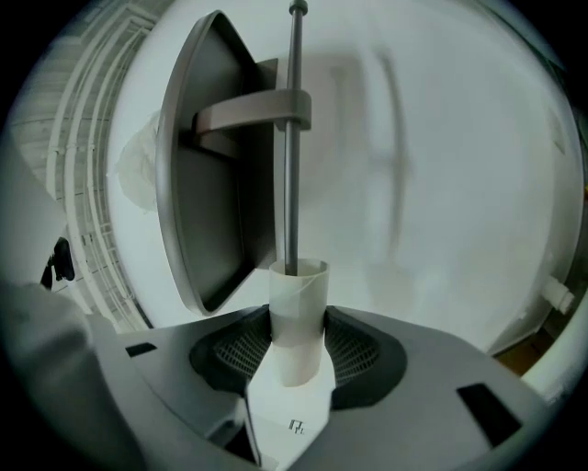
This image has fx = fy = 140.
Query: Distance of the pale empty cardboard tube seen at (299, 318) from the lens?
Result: 0.075 m
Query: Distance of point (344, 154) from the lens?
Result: 0.147 m
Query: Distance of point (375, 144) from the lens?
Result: 0.136 m
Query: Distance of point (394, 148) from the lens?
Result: 0.131 m
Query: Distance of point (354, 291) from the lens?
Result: 0.180 m
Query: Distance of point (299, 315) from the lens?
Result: 0.075 m
